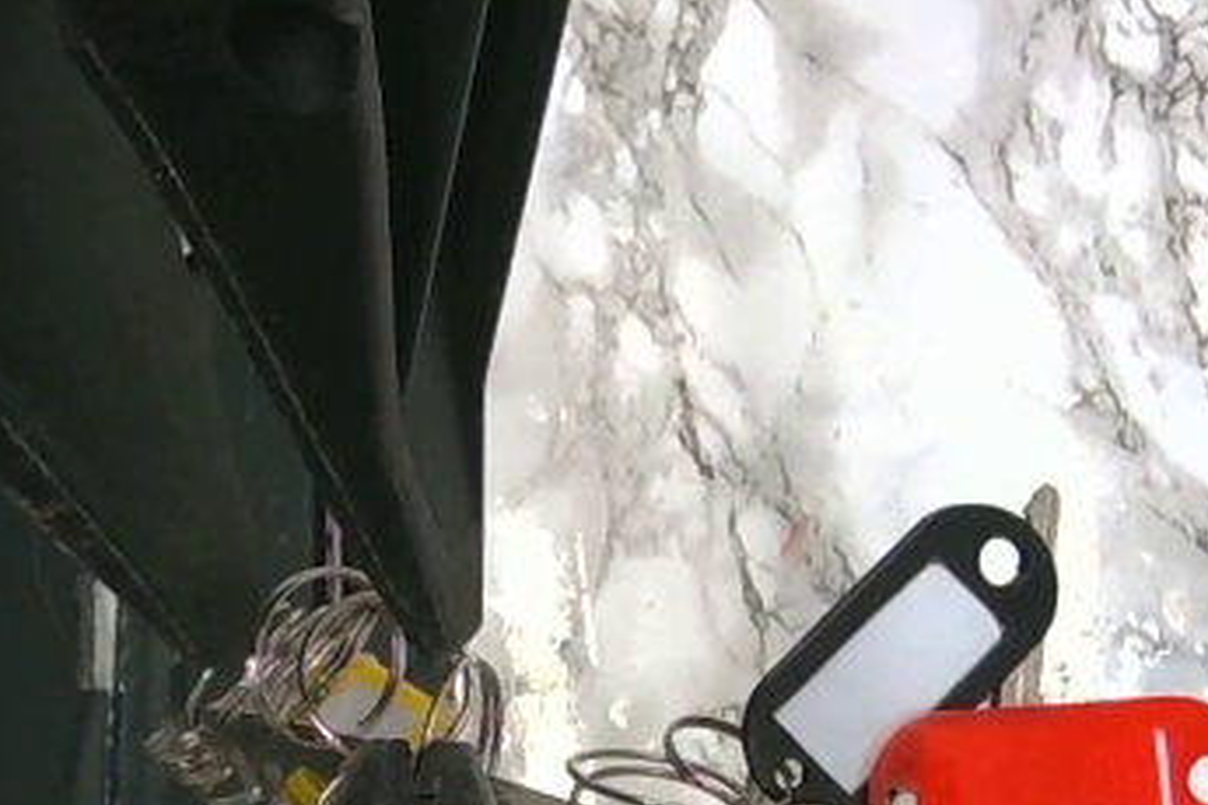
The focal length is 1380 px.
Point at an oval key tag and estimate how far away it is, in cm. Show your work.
Pixel: (954, 603)
Edges: (763, 788), (1035, 535)
Size in the image = sqrt((1035 - 763)^2 + (788 - 535)^2) = 371 px
Physical size: about 4.7 cm
Depth = focal length * physical size / size in the image = 1380 * 4.7 / 371 = 17.5 cm
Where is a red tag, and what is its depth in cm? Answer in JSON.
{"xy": [1003, 796], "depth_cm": 16.8}
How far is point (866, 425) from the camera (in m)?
0.35
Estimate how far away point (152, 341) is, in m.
0.14
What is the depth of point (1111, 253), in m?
0.34
